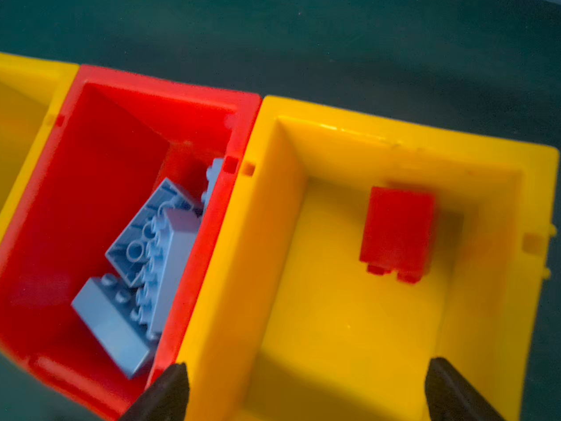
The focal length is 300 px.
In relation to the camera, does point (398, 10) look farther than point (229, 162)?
Yes

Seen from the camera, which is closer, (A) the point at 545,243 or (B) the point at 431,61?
(A) the point at 545,243

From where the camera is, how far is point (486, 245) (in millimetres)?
129

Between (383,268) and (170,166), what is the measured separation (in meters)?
0.162

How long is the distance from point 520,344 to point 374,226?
0.072 m

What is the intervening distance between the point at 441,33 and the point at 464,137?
0.133 metres

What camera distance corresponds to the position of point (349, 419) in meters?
0.166

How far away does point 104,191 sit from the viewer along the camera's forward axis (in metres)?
0.189

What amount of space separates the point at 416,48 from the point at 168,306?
8.89 inches

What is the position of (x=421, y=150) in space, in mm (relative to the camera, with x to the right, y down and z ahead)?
(57, -23, 118)

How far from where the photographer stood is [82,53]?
30.2 centimetres

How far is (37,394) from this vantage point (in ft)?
0.765

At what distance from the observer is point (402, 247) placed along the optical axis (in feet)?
0.478

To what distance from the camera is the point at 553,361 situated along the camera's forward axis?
0.149 meters

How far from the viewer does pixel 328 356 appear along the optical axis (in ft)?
0.579

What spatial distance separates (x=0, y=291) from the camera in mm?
155

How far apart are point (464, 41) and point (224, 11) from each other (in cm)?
19.4

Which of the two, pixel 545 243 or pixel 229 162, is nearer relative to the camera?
pixel 545 243

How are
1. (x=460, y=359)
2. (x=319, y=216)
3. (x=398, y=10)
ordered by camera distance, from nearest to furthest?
1. (x=460, y=359)
2. (x=319, y=216)
3. (x=398, y=10)

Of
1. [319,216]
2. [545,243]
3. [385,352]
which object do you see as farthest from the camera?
[319,216]

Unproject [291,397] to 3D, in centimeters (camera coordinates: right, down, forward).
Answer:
(0.7, 10.3, 17.6)

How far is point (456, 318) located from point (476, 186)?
0.064 metres

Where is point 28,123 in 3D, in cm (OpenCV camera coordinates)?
(-19.4, -6.3, 24.1)
